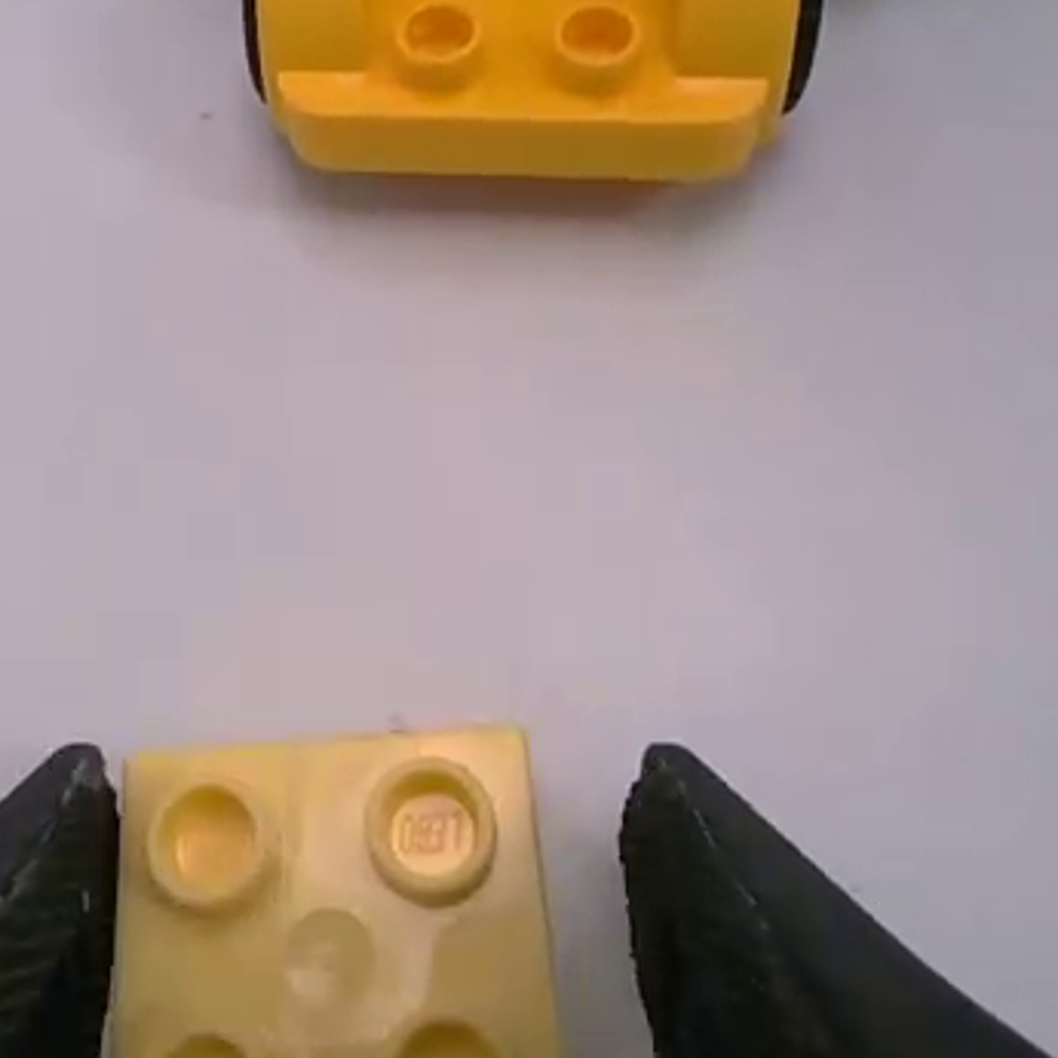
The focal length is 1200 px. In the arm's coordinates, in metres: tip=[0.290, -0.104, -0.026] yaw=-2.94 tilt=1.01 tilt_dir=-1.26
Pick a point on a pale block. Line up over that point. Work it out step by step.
Pale block: pixel (329, 964)
Going straight down, the gripper lands at: (366, 810)
Gap right in the image ≈ -0.001 m
Gap up in the image ≈ -0.012 m
Image right, in the arm's axes = (cos(yaw), sin(yaw)) = (cos(-2.94), sin(-2.94)) = (-0.980, -0.200)
Image up, in the arm's axes = (-sin(yaw), cos(yaw)) = (0.200, -0.980)
Move = gap right × image right + gap up × image up = -0.001 × (-0.980, -0.200) + (-0.012) × (0.200, -0.980) = (-0.001, 0.012) m
New position = tip + move = (0.290, -0.104) + (-0.001, 0.012) = (0.289, -0.092) m
Distance to move = √((-0.001)² + 0.012²) = 0.012 m
Lined up before the move (within 0.02 m)? 0.012 < 0.02, so yes
